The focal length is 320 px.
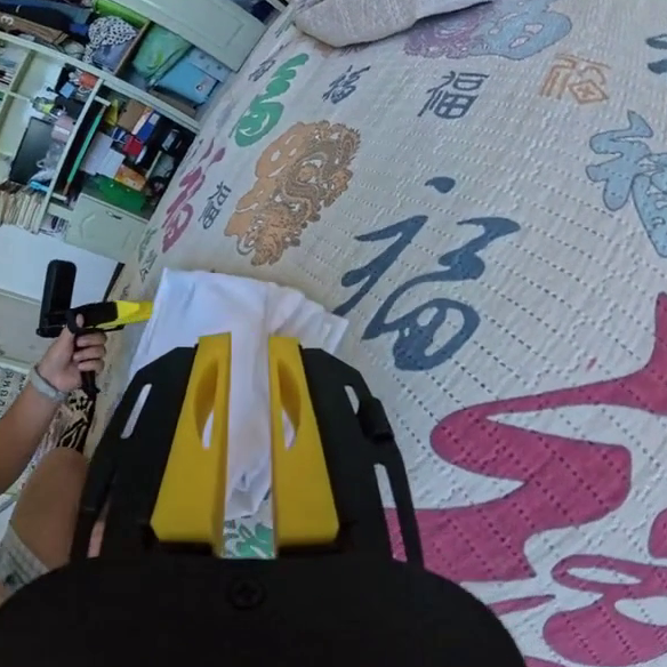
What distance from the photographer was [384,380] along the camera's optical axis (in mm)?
164

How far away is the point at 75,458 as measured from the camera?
430 millimetres

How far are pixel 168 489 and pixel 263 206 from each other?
28.7cm

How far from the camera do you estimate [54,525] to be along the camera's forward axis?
1.053 feet

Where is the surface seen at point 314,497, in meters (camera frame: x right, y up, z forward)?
(-0.003, -0.035, 0.065)

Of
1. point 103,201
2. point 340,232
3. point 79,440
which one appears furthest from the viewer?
point 103,201

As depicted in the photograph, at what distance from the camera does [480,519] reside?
0.115 m

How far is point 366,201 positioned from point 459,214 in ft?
0.227

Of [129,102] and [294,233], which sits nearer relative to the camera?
[294,233]

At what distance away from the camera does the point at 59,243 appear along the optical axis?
70.08 inches

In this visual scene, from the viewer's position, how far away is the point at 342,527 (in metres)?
0.062

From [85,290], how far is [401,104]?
9.503ft

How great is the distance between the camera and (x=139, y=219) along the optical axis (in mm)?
1733

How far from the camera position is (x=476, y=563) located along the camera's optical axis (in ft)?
0.354

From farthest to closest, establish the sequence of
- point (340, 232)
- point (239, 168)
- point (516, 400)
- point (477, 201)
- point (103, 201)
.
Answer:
1. point (103, 201)
2. point (239, 168)
3. point (340, 232)
4. point (477, 201)
5. point (516, 400)

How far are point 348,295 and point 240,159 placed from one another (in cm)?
29.2

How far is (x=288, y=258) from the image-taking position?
24.3cm

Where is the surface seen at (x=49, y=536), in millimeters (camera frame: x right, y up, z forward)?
(-427, -329, 305)

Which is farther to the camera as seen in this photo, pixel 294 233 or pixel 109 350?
pixel 109 350

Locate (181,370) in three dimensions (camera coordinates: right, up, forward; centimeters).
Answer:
(-4.6, -1.1, 8.9)

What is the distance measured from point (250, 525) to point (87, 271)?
109.35 inches

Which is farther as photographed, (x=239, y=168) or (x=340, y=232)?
(x=239, y=168)
